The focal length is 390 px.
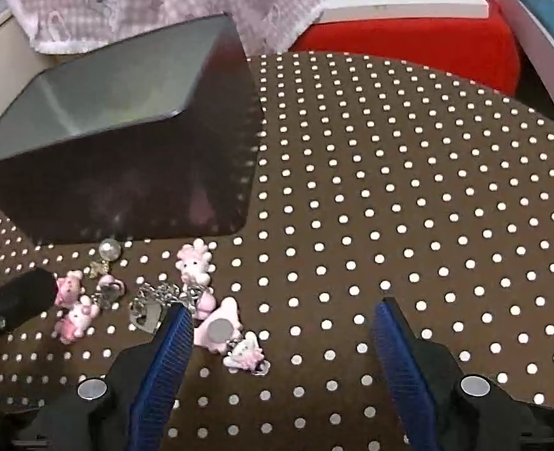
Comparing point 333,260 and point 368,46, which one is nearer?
point 333,260

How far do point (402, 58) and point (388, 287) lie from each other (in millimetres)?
1122

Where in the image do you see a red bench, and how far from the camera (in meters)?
[407,41], 1.030 meters

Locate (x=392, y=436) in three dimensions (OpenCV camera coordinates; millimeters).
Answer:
(38, 70, 113)

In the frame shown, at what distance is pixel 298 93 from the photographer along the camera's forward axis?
239mm

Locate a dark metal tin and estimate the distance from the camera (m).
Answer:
[133,174], 0.153 m

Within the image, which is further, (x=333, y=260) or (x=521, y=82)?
(x=521, y=82)

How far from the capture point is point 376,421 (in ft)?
0.386

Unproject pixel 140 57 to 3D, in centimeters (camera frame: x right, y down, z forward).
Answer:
(-6.9, -8.4, 17.7)

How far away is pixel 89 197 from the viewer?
0.168 m

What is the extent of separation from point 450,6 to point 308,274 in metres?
1.140

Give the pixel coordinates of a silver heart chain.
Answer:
(146, 309)

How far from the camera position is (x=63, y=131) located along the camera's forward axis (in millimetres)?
156

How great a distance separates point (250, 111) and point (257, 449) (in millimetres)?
160

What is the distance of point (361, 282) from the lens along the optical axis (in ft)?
0.497

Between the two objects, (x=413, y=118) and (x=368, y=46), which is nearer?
(x=413, y=118)

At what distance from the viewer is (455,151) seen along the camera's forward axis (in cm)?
18.1

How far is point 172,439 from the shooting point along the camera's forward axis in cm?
12.8

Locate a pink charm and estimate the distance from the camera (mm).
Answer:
[222, 335], 143 mm

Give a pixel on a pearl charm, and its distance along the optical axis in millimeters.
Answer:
(108, 249), 183 millimeters

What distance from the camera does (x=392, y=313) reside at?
0.107m

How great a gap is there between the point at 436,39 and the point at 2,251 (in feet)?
3.822
